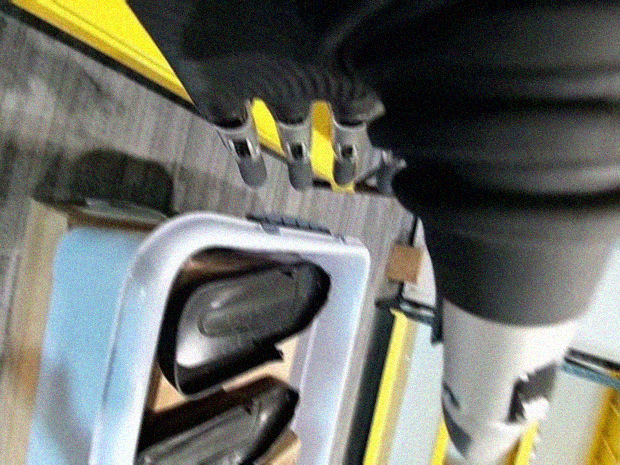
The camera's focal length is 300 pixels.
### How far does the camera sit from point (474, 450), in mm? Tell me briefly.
82 millimetres, roughly.

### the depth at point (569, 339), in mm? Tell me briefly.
About 65 millimetres.

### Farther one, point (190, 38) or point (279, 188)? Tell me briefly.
Point (279, 188).

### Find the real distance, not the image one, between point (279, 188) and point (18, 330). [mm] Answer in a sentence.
It comes to 740 millimetres.

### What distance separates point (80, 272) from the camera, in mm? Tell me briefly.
Close to 352 millimetres.

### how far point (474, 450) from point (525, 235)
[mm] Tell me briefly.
Roughly 65 millimetres in a straight line.

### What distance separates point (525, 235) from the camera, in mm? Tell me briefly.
Estimated at 51 millimetres.

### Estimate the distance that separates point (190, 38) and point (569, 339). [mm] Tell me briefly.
Straight line: 106 millimetres.

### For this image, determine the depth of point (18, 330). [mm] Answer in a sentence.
It's about 481 millimetres away.

